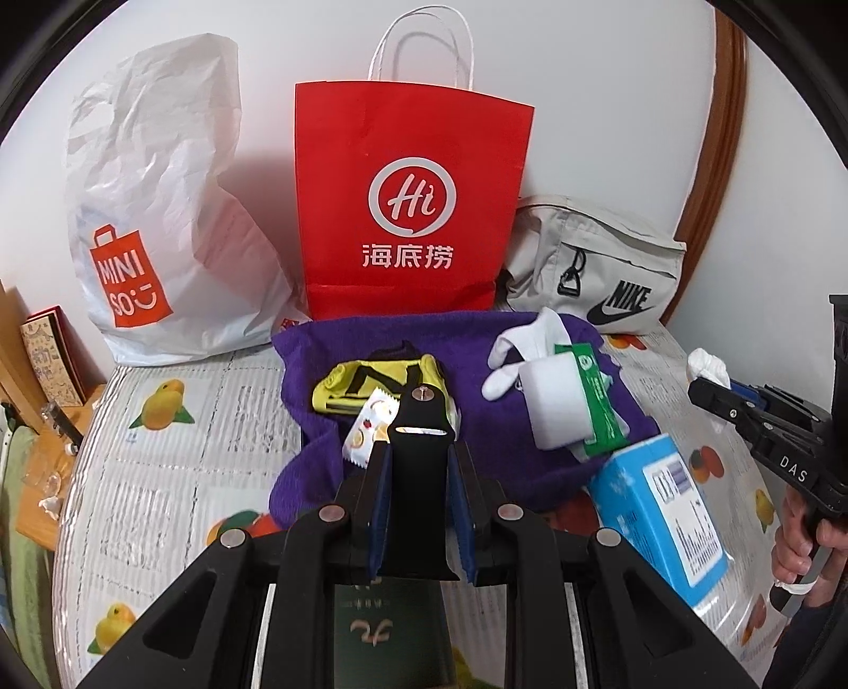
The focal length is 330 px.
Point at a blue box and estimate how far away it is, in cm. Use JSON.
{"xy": [657, 520], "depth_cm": 17.9}
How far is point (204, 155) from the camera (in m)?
0.17
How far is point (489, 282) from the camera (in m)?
0.37
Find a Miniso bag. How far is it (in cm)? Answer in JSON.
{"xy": [158, 238], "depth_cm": 18.0}
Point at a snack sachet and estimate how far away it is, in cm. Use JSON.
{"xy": [368, 430], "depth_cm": 24.0}
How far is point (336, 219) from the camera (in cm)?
29.2
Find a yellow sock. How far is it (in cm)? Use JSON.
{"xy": [370, 386], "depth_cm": 26.7}
